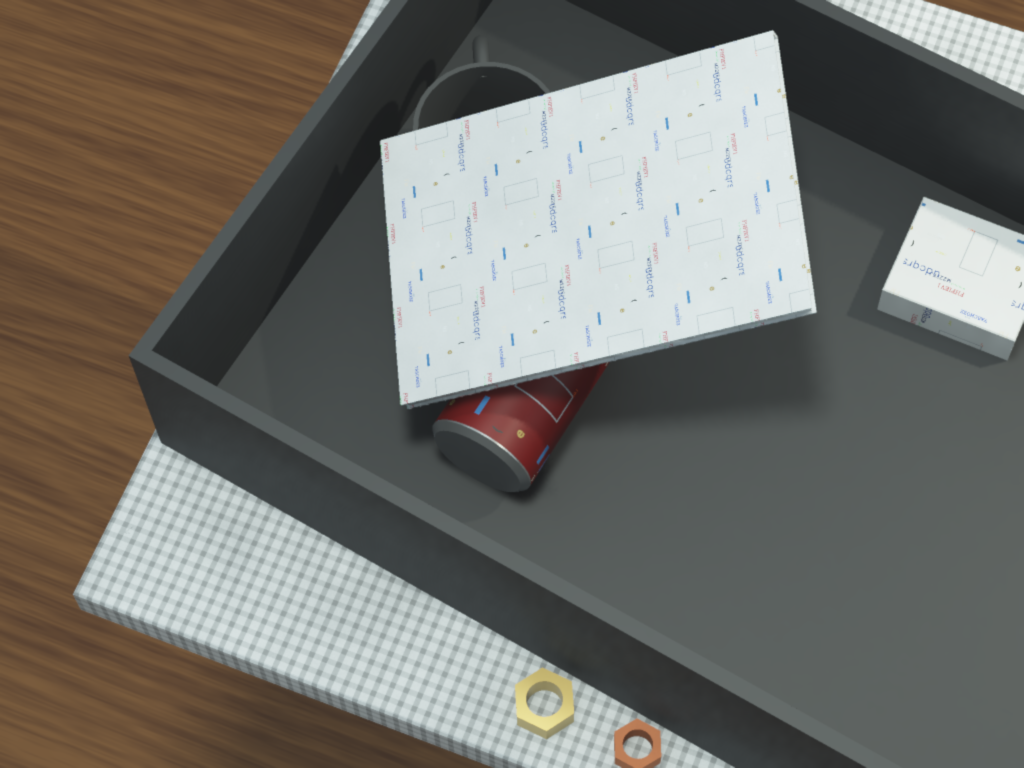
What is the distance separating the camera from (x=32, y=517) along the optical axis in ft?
7.315

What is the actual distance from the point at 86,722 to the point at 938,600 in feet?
3.287

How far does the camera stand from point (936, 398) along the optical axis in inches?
56.51

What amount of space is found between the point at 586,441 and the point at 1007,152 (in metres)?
0.303

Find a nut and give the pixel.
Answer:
(547, 684)

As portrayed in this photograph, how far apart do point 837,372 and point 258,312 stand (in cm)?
35.0

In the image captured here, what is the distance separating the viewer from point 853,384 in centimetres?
144.0

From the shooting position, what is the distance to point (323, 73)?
2429mm

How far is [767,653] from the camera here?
53.93 inches

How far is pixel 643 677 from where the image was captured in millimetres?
1299

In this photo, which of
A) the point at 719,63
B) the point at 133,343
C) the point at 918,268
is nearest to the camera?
the point at 719,63

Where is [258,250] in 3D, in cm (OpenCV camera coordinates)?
(-14.7, -7.8, 140.0)

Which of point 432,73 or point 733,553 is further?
point 432,73

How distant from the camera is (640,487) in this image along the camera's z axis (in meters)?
1.414

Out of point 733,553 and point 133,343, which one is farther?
point 133,343

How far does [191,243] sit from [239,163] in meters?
0.099

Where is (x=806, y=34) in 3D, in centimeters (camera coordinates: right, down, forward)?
(17.6, -20.9, 144.0)

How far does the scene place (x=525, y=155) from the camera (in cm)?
138.0
